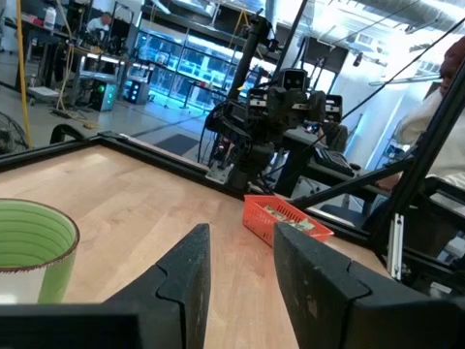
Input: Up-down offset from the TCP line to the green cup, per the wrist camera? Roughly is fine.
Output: 7 centimetres down
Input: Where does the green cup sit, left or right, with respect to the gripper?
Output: left
